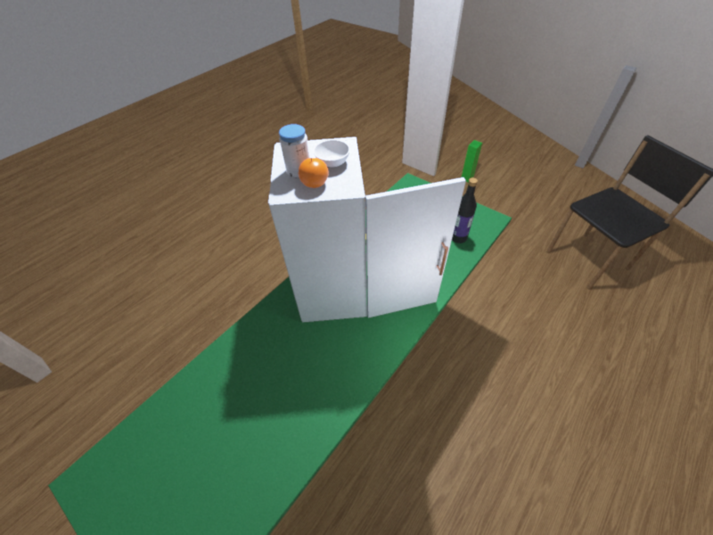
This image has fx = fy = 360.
[request] what depth is the bowl located at (331, 152) at
Measure in meters. Reply in plain English.
[reply] Around 1.0 meters.
[request] Looking at this photo, what's the depth of the bottle located at (465, 214) in meters? Reply in plain English.
[reply] 1.4 meters.
[request] Which one's nearer, the jar located at (293, 148) or pixel (678, 385)? Reply in plain English.
[reply] Pretty sure it's the jar located at (293, 148).
[request] How much distance lies between the jar located at (293, 148) and the bottle located at (465, 214), point to point in meters? Reply in plain English.
[reply] Around 0.8 meters, point to point.
[request] depth of pixel (309, 146)
Measure in meters. Reply in plain English.
[reply] That's 1.1 meters.
[request] Pixel (686, 164) is less than 1 meter from camera, true? Reply YES or NO.
[reply] NO.
[request] Tell me if pixel (483, 209) is beyond 0.9 meters from the camera. Reply YES or NO.
[reply] YES.
[request] what's the real distance pixel (53, 390) to the bowl located at (331, 152)
Measure in meters. Reply in plain English.
[reply] Looks like 2.4 meters.
